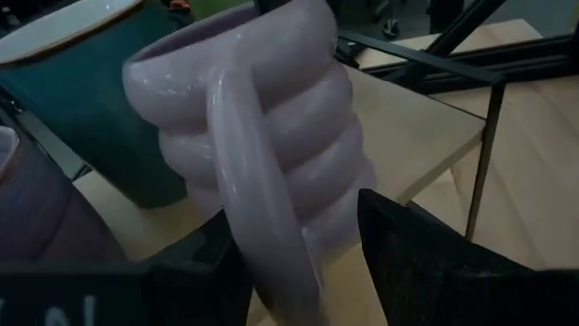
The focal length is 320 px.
1. If air were blown at the teal mug from the outside inward toward the photo's middle, which way would the teal mug be pushed, left or right?
Right.
2. If a wipe transition reveals the image starting from the left edge, is the gripper revealed before or after the teal mug?
After.
